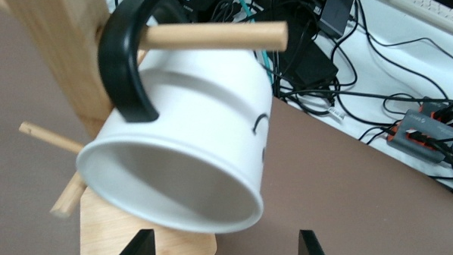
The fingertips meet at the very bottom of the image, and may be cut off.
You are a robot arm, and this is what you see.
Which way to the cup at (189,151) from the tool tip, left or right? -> Left, no doubt.
